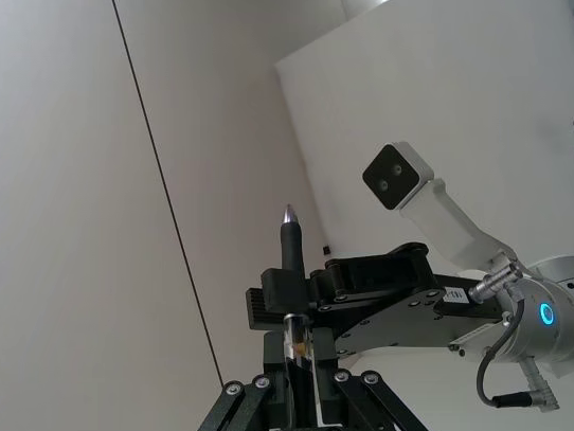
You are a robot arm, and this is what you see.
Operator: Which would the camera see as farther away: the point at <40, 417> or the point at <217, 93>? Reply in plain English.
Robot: Seen from the camera, of the point at <40, 417> and the point at <217, 93> the further one is the point at <217, 93>.
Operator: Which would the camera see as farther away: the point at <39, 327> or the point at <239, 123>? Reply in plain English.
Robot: Seen from the camera, of the point at <39, 327> and the point at <239, 123> the further one is the point at <239, 123>.
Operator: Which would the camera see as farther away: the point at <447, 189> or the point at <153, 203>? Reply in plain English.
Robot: Seen from the camera, of the point at <447, 189> and the point at <153, 203> the further one is the point at <447, 189>.
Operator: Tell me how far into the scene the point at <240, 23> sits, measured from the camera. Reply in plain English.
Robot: The z-distance from the camera to the point at <240, 23> is 86 cm.
